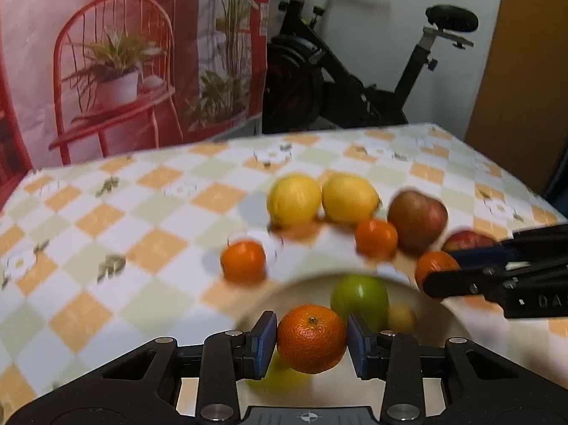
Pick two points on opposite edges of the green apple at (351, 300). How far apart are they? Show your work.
Physical size ~ 4.6 cm
Edges: (330, 296), (388, 307)
Size in the image = sqrt((388 - 330)**2 + (307 - 296)**2) = 59 px
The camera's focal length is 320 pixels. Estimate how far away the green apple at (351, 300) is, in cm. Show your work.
Depth = focal length * physical size / size in the image = 320 * 4.6 / 59 = 24.9 cm
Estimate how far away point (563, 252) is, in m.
0.172
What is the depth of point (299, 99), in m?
1.350
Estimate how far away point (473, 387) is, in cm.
6.5
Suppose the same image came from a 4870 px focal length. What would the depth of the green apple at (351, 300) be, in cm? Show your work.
Depth = focal length * physical size / size in the image = 4870 * 4.6 / 59 = 379.7 cm
